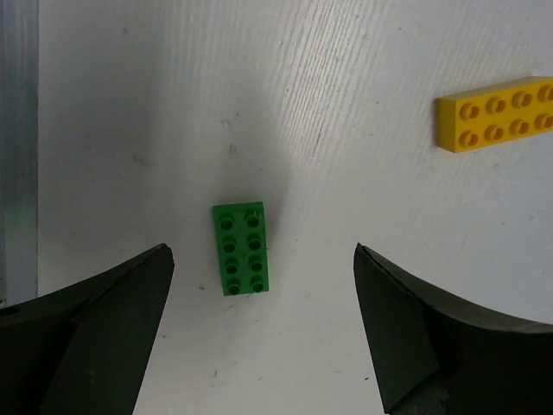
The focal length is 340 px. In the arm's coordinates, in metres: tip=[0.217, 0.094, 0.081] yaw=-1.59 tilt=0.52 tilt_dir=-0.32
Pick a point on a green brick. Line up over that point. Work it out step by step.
Green brick: at (240, 238)
Spot straight below the gripper: (248, 195)
Offset right in the image ≈ -0.007 m
Offset up in the image ≈ -0.025 m
Image right, in the arm's axes = (cos(yaw), sin(yaw)) = (cos(-1.59), sin(-1.59)) = (-0.019, -1.000)
Image up, in the arm's axes = (-sin(yaw), cos(yaw)) = (1.000, -0.019)
Move = offset right × image right + offset up × image up = -0.007 × (-0.019, -1.000) + (-0.025) × (1.000, -0.019) = (-0.025, 0.007) m
Goal = tip + move = (0.217, 0.094) + (-0.025, 0.007) = (0.192, 0.101) m
Length of the move = √((-0.025)² + 0.007²) = 0.026 m
Lined up to begin with (within 0.02 m)? 0.026 ≥ 0.02, so no
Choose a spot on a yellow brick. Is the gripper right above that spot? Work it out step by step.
Yellow brick: at (477, 118)
Spot straight below the gripper: (248, 195)
Offset right in the image ≈ 0.130 m
Offset up in the image ≈ 0.050 m
Image right, in the arm's axes = (cos(yaw), sin(yaw)) = (cos(-1.59), sin(-1.59)) = (-0.019, -1.000)
Image up, in the arm's axes = (-sin(yaw), cos(yaw)) = (1.000, -0.019)
Move = offset right × image right + offset up × image up = 0.130 × (-0.019, -1.000) + 0.050 × (1.000, -0.019) = (0.048, -0.131) m
Goal = tip + move = (0.217, 0.094) + (0.048, -0.131) = (0.265, -0.037) m
Length of the move = √(0.048² + (-0.131)²) = 0.140 m
Lined up (within 0.02 m)? 0.140 ≥ 0.02, so no
